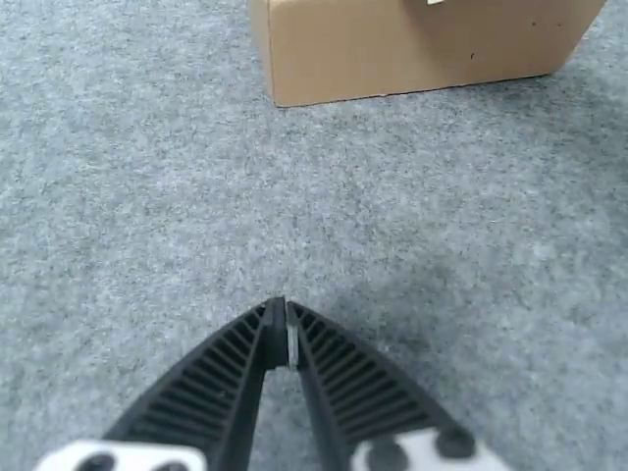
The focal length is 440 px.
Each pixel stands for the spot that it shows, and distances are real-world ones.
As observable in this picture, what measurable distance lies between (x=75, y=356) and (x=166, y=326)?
37 millimetres

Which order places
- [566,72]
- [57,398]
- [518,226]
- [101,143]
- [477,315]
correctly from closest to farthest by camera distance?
[57,398] → [477,315] → [518,226] → [101,143] → [566,72]

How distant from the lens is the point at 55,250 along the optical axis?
0.207 meters

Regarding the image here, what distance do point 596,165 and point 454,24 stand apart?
4.33 inches

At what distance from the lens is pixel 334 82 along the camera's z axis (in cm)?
25.8

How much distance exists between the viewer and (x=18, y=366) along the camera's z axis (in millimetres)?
179

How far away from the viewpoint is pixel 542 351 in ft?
0.617

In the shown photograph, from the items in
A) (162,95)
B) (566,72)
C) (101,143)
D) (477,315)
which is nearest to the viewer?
(477,315)

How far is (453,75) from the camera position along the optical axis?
0.269 m

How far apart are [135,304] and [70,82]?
0.528ft

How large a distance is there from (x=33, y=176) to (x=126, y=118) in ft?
0.190

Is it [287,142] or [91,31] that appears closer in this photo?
[287,142]

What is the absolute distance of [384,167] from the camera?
241mm

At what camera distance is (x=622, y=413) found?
176 millimetres

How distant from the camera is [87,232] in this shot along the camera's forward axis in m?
0.214

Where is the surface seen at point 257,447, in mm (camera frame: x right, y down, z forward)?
(-21, 79, 166)

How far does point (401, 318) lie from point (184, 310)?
0.095 m

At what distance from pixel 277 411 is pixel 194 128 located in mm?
162

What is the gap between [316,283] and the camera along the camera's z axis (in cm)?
20.2

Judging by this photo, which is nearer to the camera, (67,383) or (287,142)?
(67,383)

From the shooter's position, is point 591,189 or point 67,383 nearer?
point 67,383

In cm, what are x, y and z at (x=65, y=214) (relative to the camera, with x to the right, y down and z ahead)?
(-12.1, -1.1, 21.9)

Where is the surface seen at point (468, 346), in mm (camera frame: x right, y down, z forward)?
(66, 47, 189)
